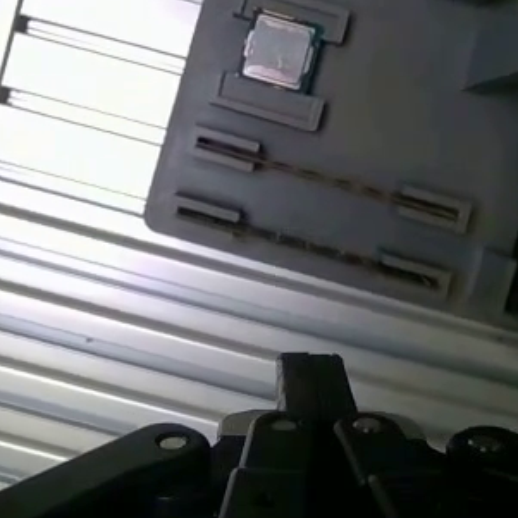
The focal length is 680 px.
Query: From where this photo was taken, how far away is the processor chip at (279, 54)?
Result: 34.4 centimetres.
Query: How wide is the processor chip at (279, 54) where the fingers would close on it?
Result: 3.6 centimetres.
